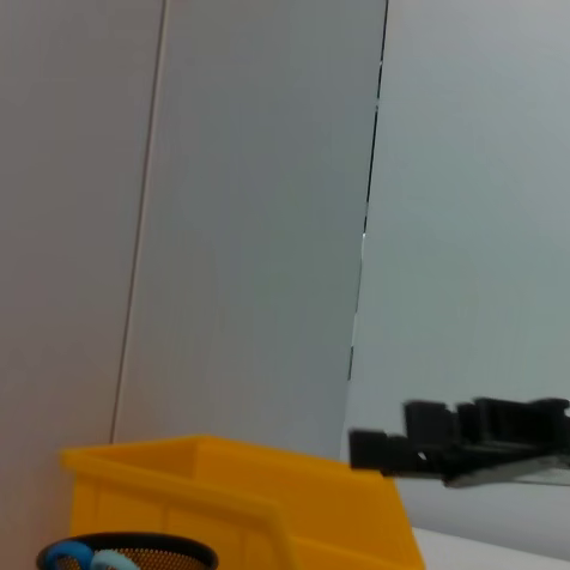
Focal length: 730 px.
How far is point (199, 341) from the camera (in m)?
0.66
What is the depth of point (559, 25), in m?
0.87
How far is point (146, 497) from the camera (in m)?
0.47
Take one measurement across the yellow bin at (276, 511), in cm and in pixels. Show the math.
True size ≈ 22.4 cm
Opposite edges: (73, 505), (401, 505)
Apparent size = 401 - 73 = 328 px
